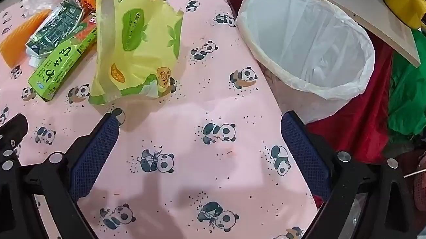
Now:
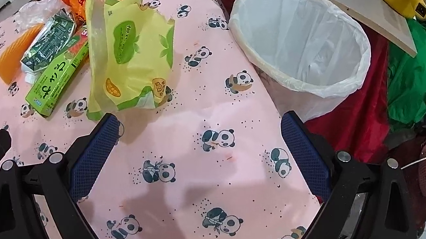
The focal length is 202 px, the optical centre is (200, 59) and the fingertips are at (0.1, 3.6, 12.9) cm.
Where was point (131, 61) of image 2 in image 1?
[138, 49]
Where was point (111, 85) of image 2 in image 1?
[116, 70]
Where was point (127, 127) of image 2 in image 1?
[129, 115]
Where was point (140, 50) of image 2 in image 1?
[147, 38]
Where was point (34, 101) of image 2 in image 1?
[37, 84]
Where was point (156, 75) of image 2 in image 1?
[162, 64]
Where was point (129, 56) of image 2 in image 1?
[136, 43]
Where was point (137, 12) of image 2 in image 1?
[147, 1]
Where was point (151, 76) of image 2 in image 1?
[156, 65]
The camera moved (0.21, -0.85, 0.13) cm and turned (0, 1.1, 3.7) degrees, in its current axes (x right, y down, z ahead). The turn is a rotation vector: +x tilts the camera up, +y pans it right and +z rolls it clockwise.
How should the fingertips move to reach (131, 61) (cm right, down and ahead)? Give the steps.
Same point in image 1: (138, 49)
Lens distortion: small
With the camera's turn undone = (138, 49) rotated by (0, -1.1, -3.7) degrees = (133, 53)
Shift in y = 53 − 61 = -8 px, too small to triangulate
Estimated depth ≈ 19.8 cm
Right of the camera ≈ -7.0 cm
Down from the camera ≈ 0.3 cm
From the fingertips = (right, down, depth) − fingertips = (-7.0, 0.3, 19.8) − (0.1, 3.6, 12.9) = (-7.1, -3.3, 6.9) cm
Would the fingertips close on that exact spot? no
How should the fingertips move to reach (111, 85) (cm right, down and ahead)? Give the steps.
Same point in image 1: (116, 70)
Lens distortion: small
With the camera's turn undone = (116, 70) rotated by (0, -1.1, -3.7) degrees = (112, 76)
Shift in y = 76 − 85 = -9 px, too small to triangulate
Estimated depth ≈ 17.1 cm
Right of the camera ≈ -8.2 cm
Down from the camera ≈ 2.4 cm
From the fingertips = (right, down, depth) − fingertips = (-8.2, 2.4, 17.1) − (0.1, 3.6, 12.9) = (-8.3, -1.2, 4.2) cm
Would the fingertips close on that exact spot? no
